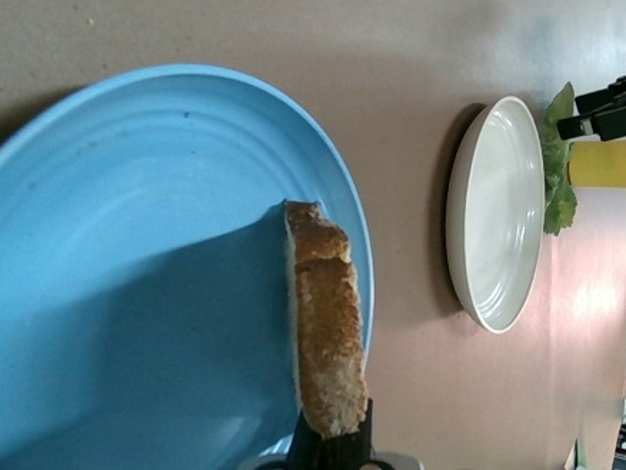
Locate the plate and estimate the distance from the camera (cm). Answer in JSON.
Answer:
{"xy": [127, 303], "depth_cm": 19.1}

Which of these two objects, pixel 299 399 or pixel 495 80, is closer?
pixel 299 399

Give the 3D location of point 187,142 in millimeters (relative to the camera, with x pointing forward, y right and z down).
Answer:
(204, -44, -34)

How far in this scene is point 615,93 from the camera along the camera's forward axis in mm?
551

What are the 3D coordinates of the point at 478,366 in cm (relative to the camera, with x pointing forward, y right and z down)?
(48.9, 14.9, 11.9)

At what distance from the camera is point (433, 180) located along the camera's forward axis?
391mm

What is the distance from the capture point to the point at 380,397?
1.152 feet

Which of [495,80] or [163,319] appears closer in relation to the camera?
[163,319]

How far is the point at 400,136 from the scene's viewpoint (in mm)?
349

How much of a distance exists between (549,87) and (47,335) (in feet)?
1.991

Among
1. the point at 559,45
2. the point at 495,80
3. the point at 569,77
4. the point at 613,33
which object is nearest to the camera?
the point at 495,80

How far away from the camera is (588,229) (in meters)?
0.852

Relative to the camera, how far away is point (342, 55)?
295 millimetres

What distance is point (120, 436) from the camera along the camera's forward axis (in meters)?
0.191

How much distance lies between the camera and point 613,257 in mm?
1097

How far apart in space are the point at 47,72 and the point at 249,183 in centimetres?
8.3

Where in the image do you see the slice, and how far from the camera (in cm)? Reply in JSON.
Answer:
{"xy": [328, 317], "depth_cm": 14.7}

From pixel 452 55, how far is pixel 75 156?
31.1 centimetres

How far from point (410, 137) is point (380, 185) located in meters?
0.049
